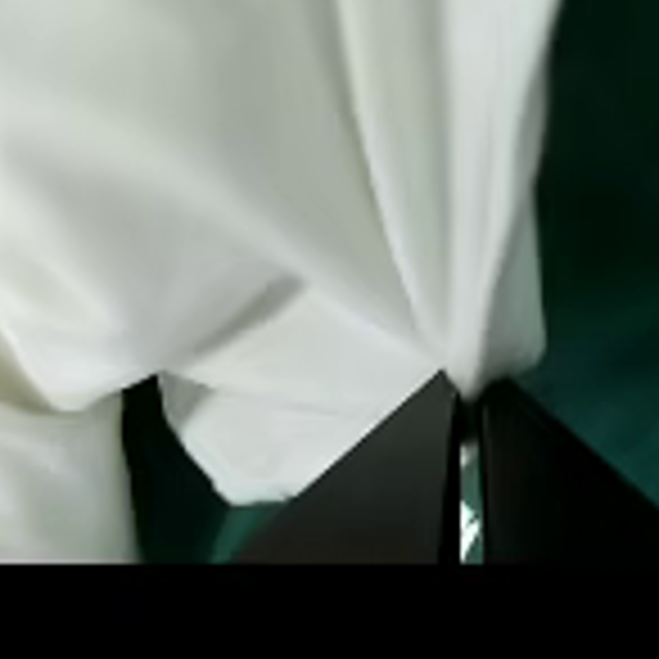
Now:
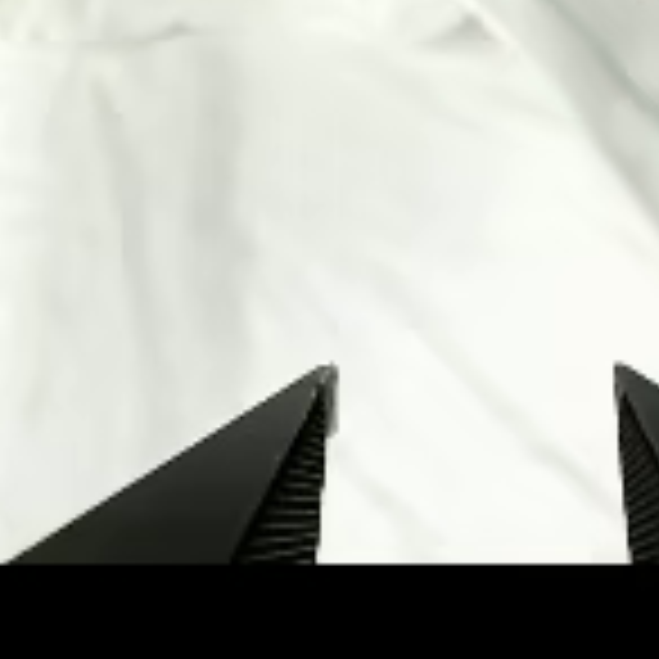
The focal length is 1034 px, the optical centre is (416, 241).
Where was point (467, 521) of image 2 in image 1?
out of view
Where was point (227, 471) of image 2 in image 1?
on the gripper
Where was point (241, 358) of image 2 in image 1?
out of view
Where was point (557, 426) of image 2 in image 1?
out of view
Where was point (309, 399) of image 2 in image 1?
on the gripper
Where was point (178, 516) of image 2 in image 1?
on the gripper
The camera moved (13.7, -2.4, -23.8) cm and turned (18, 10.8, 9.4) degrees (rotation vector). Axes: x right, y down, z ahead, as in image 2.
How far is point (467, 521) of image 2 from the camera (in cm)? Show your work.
In image 1: out of view, so can't triangulate
Depth by eye ≈ 35.2 cm
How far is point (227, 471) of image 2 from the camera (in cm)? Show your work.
In image 1: it moves with the camera, so can't triangulate
Depth by eye ≈ 12.4 cm
